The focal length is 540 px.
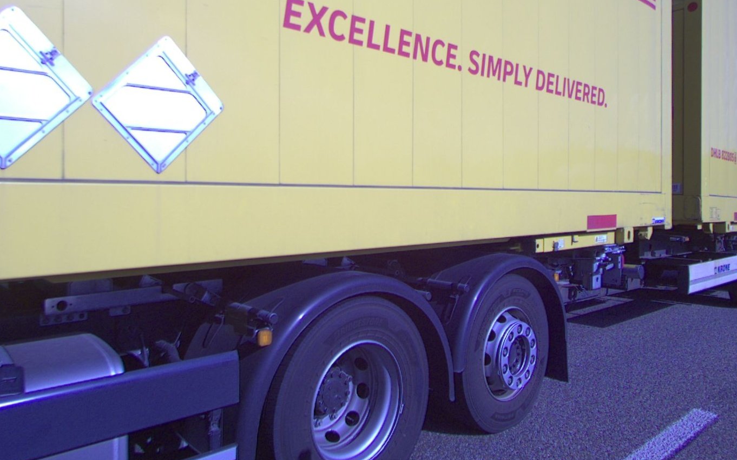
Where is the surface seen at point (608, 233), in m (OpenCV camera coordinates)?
(1.92, 0.02, 4.40)

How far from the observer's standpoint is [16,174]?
1540 millimetres

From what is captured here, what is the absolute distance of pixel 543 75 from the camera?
11.7 feet

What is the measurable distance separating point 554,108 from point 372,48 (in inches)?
66.4

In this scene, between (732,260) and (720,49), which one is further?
(732,260)

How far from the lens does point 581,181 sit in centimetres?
394

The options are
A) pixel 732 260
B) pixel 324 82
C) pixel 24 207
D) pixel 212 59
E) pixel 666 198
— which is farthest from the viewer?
pixel 732 260

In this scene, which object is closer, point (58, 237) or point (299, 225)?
point (58, 237)

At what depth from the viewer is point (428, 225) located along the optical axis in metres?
2.84

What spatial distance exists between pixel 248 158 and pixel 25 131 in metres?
0.78

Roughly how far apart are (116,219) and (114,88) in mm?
424

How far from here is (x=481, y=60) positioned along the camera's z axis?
310cm

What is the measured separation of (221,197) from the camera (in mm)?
2042

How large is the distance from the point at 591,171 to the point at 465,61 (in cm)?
161

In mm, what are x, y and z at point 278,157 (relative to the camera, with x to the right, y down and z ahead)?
(-376, -295, 2224)

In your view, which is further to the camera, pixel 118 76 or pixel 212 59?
pixel 212 59

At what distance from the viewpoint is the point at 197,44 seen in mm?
1935

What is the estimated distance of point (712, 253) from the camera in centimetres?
749

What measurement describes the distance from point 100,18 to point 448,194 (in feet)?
6.11

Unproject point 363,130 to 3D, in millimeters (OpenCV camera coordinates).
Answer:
(-25, -452, 2504)

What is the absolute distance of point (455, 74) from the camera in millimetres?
2915

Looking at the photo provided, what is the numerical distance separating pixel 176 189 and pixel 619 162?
3652 millimetres

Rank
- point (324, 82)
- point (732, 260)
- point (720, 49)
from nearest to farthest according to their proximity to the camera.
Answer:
point (324, 82) → point (720, 49) → point (732, 260)
